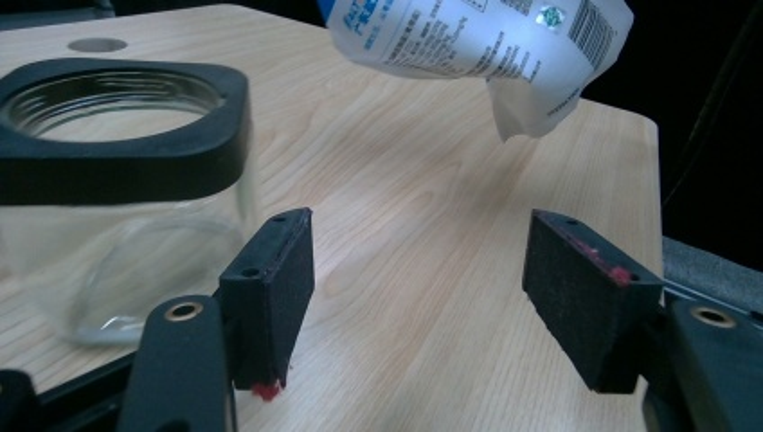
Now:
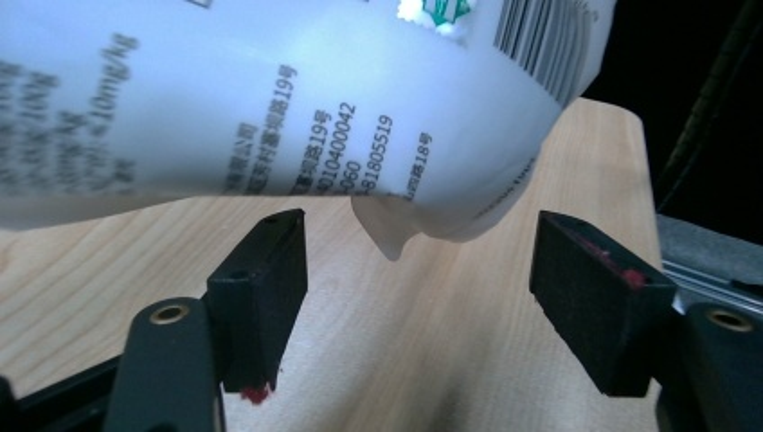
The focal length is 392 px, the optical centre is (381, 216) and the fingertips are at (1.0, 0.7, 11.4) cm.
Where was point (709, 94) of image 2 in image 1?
[710, 103]
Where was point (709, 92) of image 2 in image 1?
[710, 102]
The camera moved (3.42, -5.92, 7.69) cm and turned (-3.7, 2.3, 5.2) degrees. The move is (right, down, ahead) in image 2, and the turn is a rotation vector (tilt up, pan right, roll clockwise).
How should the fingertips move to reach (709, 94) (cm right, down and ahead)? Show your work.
Match in image 1: (710, 103)
Lens distortion: small
Corrected for the turn = (710, 103) rotated by (3.7, -2.3, -5.2) degrees = (679, 50)
Parallax in y = 50 - 94 = -44 px
Pixels from centre = 50 - 216 = -166 px
Depth = (focal length · move down - pixels from centre · move ahead) / parallax = (392 · (-5.92) - (-166) · 7.69) / (-44) = (-2320.64 - (-1276.54)) / (-44) = -1044.1 / (-44) = 23.7 cm
Right of the camera ≈ 20.1 cm
Down from the camera ≈ -7.4 cm
Offset = (right, down, depth) - fingertips = (20.1, -7.4, 23.7) - (1.0, 0.7, 11.4) = (19.1, -8.1, 12.3) cm
Between the fingers? no
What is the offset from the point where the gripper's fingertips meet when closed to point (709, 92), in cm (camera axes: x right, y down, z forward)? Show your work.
Match in image 1: (710, 102)
Lens distortion: small
Corrected for the turn = (710, 102) rotated by (3.7, -2.3, -5.2) degrees = (679, 49)
Parallax in y = 49 - 92 = -43 px
Pixels from centre = 49 - 216 = -167 px
Depth = (focal length · move down - pixels from centre · move ahead) / parallax = (392 · (-5.92) - (-167) · 7.69) / (-43) = (-2320.64 - (-1284.23)) / (-43) = -1036.41 / (-43) = 24.1 cm
Right of the camera ≈ 20.4 cm
Down from the camera ≈ -7.7 cm
Offset = (right, down, depth) - fingertips = (20.4, -7.7, 24.1) - (1.0, 0.7, 11.4) = (19.4, -8.4, 12.7) cm
Between the fingers? no
